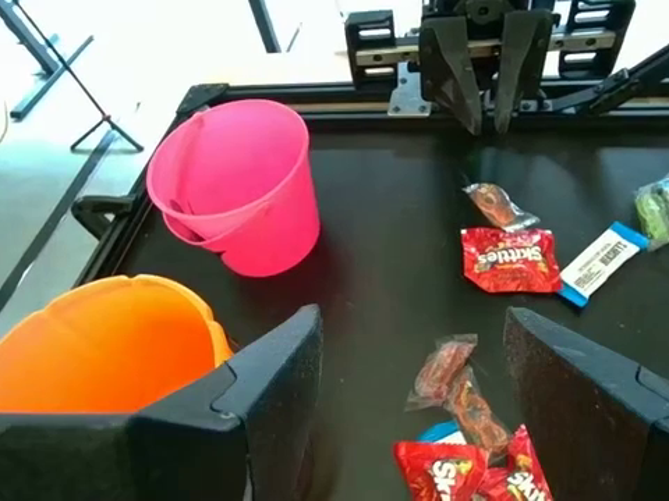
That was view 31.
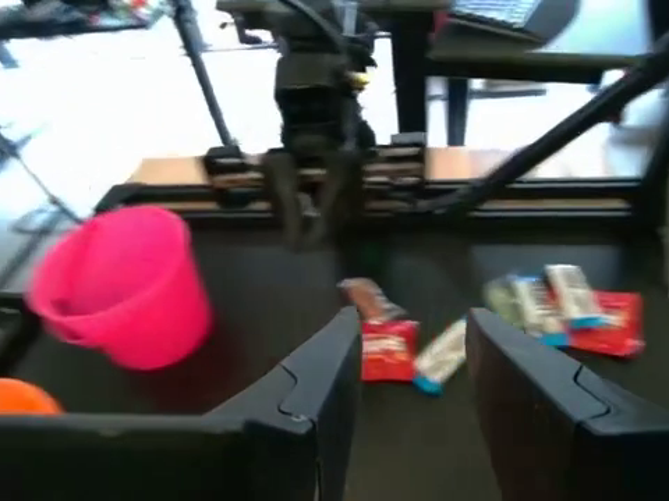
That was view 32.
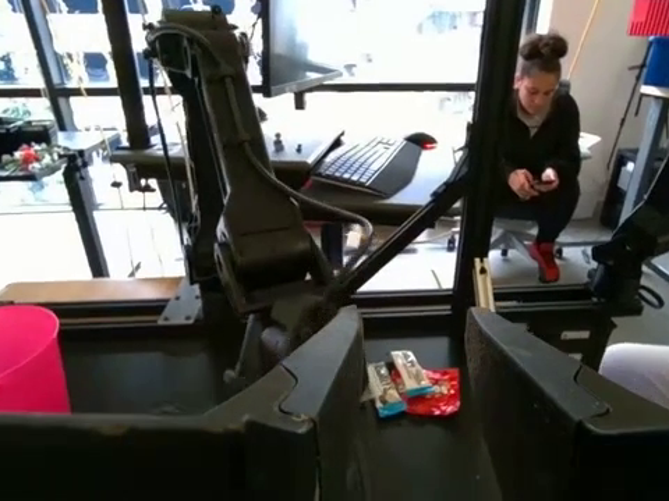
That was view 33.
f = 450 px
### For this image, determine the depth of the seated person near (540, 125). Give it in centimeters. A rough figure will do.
201 cm.

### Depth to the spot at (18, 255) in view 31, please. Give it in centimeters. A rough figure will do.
184 cm.

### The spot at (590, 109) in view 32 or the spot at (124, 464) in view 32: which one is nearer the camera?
The spot at (124, 464) in view 32.

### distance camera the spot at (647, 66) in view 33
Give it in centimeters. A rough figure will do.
199 cm.

